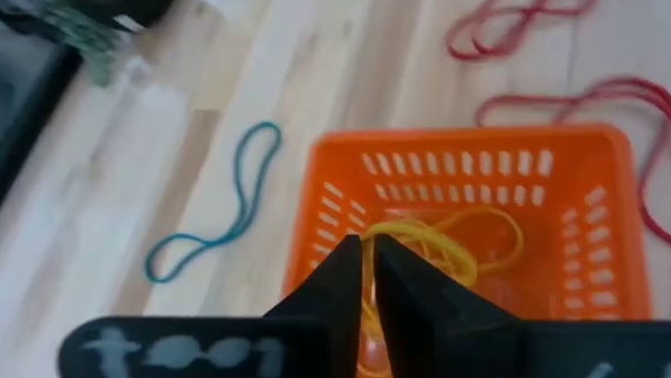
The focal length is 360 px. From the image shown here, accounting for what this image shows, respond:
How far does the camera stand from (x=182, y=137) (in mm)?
280

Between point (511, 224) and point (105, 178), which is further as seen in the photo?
point (105, 178)

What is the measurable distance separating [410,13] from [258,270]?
0.632 ft

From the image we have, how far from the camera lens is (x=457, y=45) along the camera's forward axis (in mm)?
217

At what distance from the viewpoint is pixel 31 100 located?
1.174 ft

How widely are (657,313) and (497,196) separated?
73 mm

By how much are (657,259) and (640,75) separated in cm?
9.0

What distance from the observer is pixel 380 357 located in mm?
166

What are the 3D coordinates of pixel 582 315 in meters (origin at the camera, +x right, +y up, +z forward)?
(0.091, -0.046, 0.131)

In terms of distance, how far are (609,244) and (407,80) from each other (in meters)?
0.14

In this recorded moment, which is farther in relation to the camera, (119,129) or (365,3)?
(119,129)

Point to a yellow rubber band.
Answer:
[392,225]

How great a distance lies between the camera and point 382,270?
89mm

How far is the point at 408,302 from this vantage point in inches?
2.81

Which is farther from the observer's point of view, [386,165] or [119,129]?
[119,129]

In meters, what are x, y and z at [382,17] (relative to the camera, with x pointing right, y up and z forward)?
(0.033, 0.119, 0.248)

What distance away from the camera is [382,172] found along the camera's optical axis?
0.17 m

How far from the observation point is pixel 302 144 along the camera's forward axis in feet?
0.77
